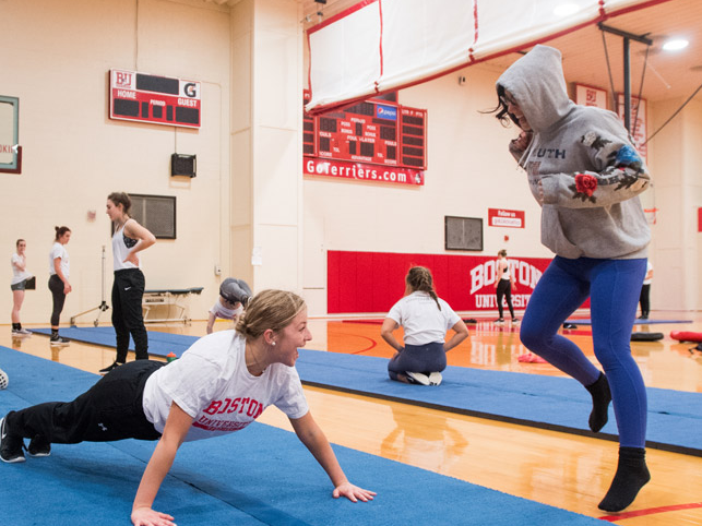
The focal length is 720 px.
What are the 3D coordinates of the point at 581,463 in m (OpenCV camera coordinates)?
(0.94, 0.82, 2.90)

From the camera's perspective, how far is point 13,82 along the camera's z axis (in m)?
12.0

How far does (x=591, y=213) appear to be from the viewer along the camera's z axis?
7.80 ft

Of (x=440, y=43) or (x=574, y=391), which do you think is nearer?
(x=574, y=391)

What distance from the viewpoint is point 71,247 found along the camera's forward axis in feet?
40.6

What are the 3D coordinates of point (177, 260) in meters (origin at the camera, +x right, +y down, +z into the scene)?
(-3.16, -0.05, 13.30)

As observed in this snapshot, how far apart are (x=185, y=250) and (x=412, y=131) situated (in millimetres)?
5724

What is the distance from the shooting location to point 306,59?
46.8 feet

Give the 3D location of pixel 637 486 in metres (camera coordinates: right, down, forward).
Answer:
(0.90, 0.70, 2.22)

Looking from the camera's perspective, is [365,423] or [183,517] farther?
[365,423]

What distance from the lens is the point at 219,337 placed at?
2.20m

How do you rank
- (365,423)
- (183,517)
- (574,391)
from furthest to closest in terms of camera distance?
(574,391) > (365,423) > (183,517)

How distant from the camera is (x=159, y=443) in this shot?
204 cm

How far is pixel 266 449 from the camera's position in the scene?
10.2 ft

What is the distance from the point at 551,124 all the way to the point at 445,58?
6858 mm

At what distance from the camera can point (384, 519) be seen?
6.93 feet

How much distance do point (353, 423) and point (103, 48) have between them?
1102 centimetres

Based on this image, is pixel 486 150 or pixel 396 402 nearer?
pixel 396 402

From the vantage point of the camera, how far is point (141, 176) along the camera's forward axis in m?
13.1

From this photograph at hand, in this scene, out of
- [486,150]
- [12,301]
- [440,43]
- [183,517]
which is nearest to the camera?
[183,517]

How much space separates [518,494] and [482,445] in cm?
77

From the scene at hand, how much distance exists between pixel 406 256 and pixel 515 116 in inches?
527

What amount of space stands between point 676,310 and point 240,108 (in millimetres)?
12764
